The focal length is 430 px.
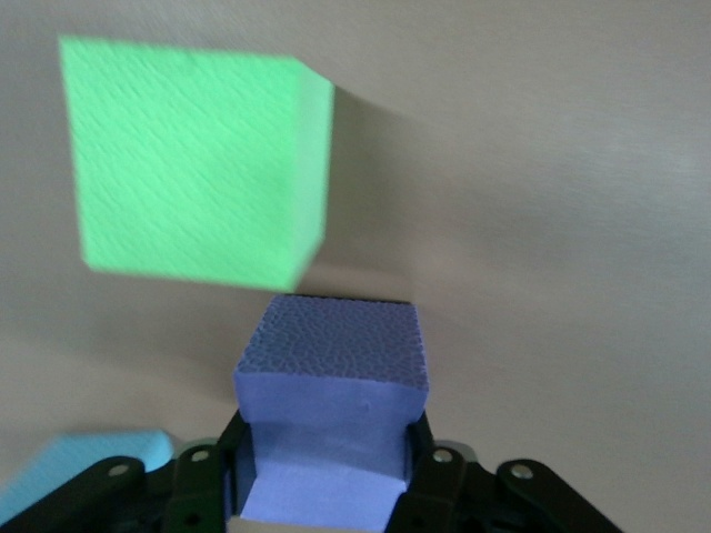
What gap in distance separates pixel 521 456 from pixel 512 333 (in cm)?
6.6

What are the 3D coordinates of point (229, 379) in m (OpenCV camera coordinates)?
(-0.061, 0.051, 0.203)

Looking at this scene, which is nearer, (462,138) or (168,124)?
(168,124)

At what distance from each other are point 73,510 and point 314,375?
6.4 centimetres

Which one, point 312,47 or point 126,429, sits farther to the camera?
point 126,429

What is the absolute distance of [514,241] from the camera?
0.569 ft

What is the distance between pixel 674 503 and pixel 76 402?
299mm

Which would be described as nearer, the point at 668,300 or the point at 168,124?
the point at 168,124

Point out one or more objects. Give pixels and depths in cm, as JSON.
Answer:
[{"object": "purple block", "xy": [331, 372], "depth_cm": 13.0}, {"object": "light blue block", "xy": [56, 464], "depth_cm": 20.3}, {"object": "green block", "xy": [193, 168], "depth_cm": 11.1}]

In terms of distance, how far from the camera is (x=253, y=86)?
10.4 centimetres

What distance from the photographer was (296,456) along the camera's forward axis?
14.2 cm

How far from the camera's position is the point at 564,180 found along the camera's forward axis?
0.541 ft

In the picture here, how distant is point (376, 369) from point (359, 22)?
121 mm

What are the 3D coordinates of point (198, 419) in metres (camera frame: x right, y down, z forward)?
(-0.079, 0.073, 0.212)

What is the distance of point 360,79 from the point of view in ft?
0.521

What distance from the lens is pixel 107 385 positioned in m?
0.209

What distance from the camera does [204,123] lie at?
10.7 cm

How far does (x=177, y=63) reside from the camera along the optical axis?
10.4 cm
